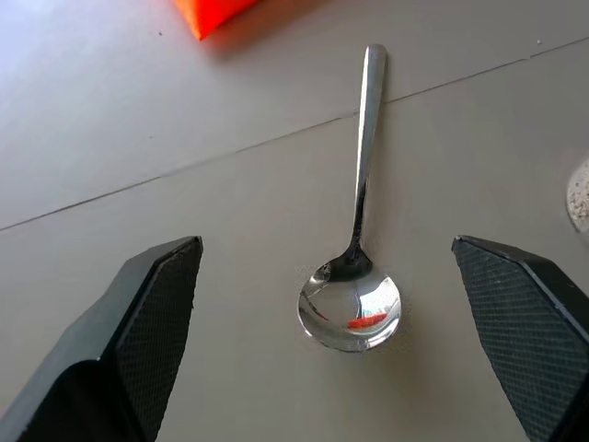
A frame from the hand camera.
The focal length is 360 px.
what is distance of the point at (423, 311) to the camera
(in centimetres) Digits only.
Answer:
16.4
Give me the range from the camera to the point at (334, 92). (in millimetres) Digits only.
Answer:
223
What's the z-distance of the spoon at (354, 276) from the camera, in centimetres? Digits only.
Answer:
17.7
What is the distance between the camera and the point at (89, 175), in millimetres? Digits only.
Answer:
235
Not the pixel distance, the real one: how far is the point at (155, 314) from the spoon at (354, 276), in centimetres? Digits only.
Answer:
12.2
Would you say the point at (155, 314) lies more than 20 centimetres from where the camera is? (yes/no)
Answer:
No.
